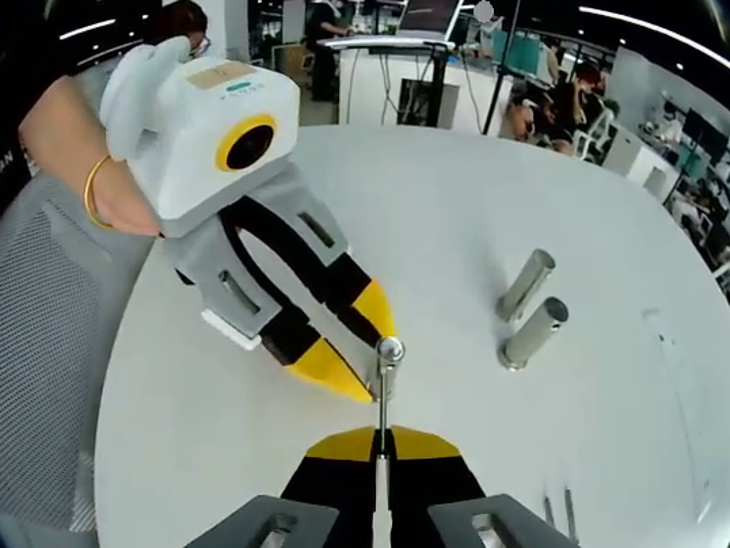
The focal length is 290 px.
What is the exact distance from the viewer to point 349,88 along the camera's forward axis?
1.62 meters

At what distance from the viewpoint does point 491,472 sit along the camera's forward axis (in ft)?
0.44

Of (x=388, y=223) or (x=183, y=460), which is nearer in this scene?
(x=183, y=460)

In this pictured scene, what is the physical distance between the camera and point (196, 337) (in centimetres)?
19.1

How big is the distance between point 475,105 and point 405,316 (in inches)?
78.53

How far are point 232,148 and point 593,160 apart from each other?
3689mm

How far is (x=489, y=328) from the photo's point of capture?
208 millimetres

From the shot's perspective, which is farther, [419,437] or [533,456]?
[533,456]

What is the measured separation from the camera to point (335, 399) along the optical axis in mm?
168

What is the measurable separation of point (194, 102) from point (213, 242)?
0.07m

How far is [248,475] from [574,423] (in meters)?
0.23

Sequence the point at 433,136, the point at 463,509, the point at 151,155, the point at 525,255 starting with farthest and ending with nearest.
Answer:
1. the point at 433,136
2. the point at 525,255
3. the point at 151,155
4. the point at 463,509

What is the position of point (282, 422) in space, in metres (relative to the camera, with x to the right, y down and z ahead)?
(-0.051, 0.091, 0.156)

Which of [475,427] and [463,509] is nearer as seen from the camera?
[463,509]

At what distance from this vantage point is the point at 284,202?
0.15m

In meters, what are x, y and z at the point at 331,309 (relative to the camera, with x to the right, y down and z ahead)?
(-0.017, 0.019, 0.149)

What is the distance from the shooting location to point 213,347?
7.33 inches

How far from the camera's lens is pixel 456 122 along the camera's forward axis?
1.77m

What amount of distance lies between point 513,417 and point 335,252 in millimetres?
159

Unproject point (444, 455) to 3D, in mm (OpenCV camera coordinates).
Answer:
(25, 55, 74)

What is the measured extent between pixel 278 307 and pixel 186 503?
0.480 ft

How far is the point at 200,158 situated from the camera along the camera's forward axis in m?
0.08

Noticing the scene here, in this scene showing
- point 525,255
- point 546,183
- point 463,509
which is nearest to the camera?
point 463,509
